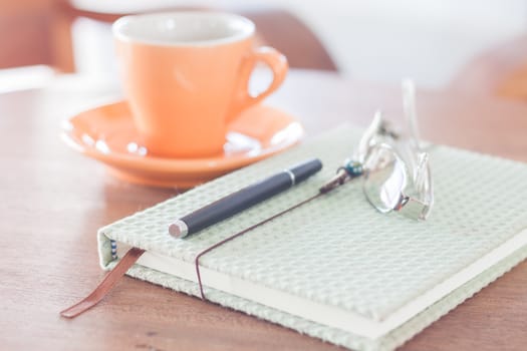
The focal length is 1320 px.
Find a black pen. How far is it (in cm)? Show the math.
Pixel: (243, 199)
Edges: (171, 233), (321, 162)
Apparent size = √((321 − 171)² + (233 − 162)²) = 166 px
True size ≈ 8.2 cm
Distance = focal length × true size / apparent size = 1320 × 8.2 / 166 = 65.2 cm
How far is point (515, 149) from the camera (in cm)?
81.5
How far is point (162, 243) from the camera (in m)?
0.620
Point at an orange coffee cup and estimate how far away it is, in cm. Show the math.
Pixel: (189, 76)
Edges: (130, 108), (253, 38)
Apparent size = √((253 − 130)² + (108 − 38)²) = 142 px
True size ≈ 8.0 cm
Distance = focal length × true size / apparent size = 1320 × 8.0 / 142 = 74.4 cm
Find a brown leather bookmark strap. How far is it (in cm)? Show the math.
Pixel: (104, 284)
Edges: (66, 317), (144, 250)
Apparent size = √((144 − 66)² + (317 − 250)²) = 103 px
True size ≈ 4.8 cm
Distance = focal length × true size / apparent size = 1320 × 4.8 / 103 = 61.5 cm
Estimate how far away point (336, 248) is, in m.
0.623
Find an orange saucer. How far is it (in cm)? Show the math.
Pixel: (163, 171)
Edges: (70, 145), (299, 139)
Apparent size = √((299 − 70)² + (145 − 139)²) = 229 px
True size ≈ 13.4 cm
Distance = focal length × true size / apparent size = 1320 × 13.4 / 229 = 77.2 cm
